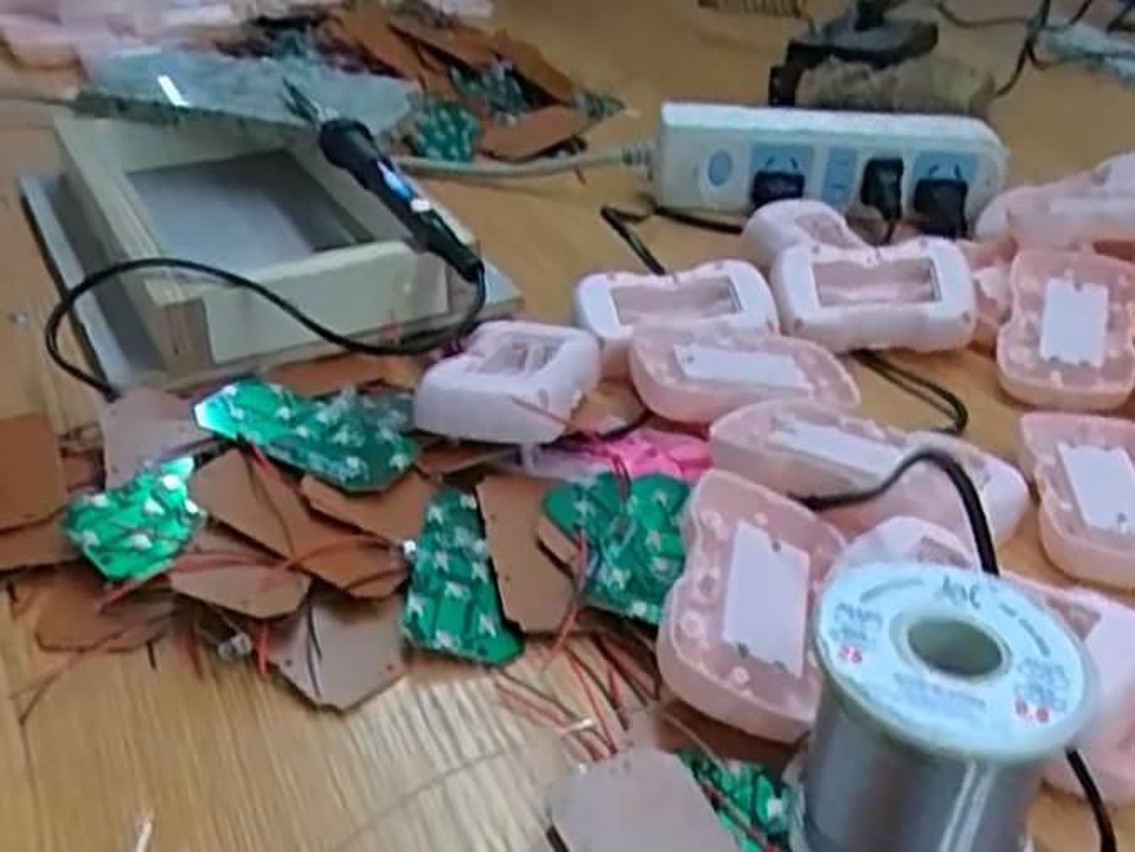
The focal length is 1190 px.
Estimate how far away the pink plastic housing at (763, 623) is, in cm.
35.6
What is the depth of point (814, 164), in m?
0.650
